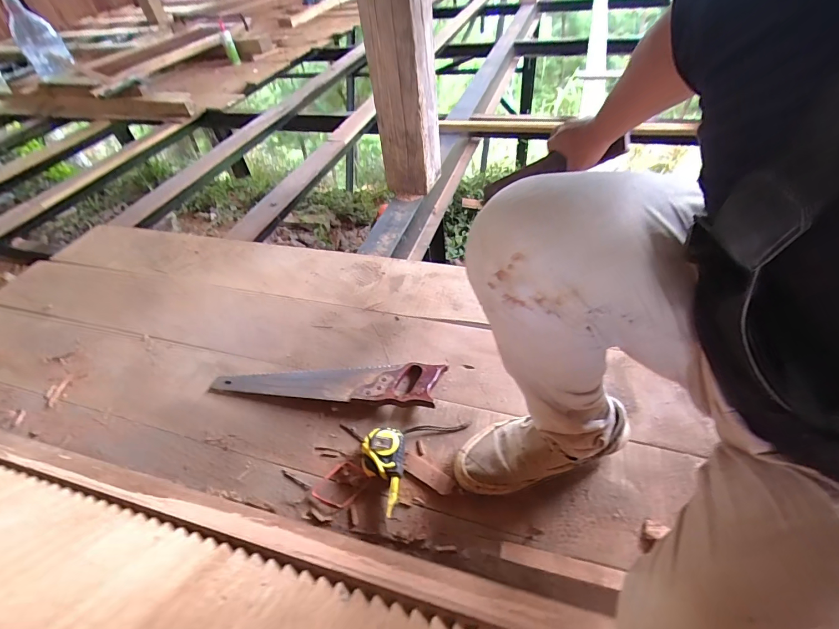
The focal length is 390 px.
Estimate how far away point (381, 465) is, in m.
0.610
